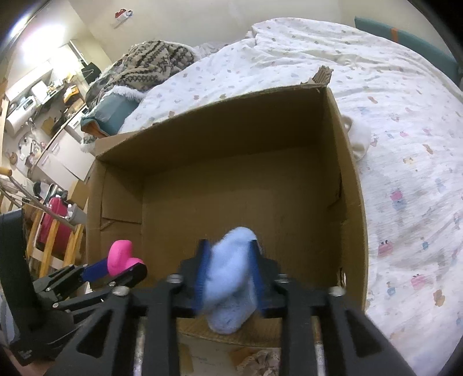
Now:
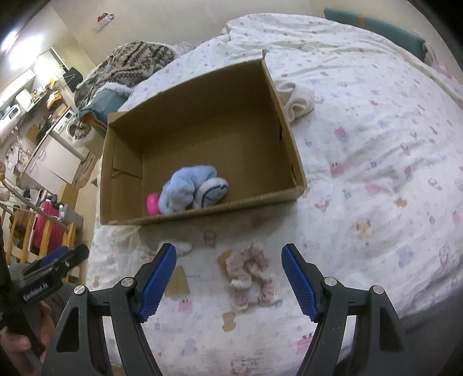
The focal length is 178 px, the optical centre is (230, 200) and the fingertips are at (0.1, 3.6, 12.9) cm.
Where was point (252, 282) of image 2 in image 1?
out of view
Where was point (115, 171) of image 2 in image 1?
[106, 222]
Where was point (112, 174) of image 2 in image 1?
[101, 225]
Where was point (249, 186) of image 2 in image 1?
[288, 273]
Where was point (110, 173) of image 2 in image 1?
[99, 223]
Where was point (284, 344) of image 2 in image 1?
out of view
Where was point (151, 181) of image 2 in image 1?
[153, 231]
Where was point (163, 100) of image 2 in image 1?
[175, 128]
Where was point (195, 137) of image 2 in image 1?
[213, 182]
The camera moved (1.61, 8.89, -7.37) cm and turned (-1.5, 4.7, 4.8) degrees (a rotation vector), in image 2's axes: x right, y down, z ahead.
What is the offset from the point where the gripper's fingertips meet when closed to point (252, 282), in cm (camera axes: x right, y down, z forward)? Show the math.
Match in image 1: out of view, so can't triangulate
Depth ≈ 18.9 cm
Right of the camera ≈ 2.6 cm
Down from the camera ≈ 9.4 cm
Offset = (right, down, depth) − fingertips = (2.6, 9.4, 18.9) − (0.1, 3.6, 12.9) = (2.5, 5.8, 6.0) cm
Between the fingers? no
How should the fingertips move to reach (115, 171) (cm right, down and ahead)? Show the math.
Match in image 1: (106, 222)
Lens distortion: too large to triangulate
Depth ≈ 26.1 cm
Right of the camera ≈ -19.9 cm
Down from the camera ≈ -5.0 cm
Offset = (right, down, depth) − fingertips = (-19.9, -5.0, 26.1) − (0.1, 3.6, 12.9) = (-20.0, -8.6, 13.2) cm
Between the fingers? no
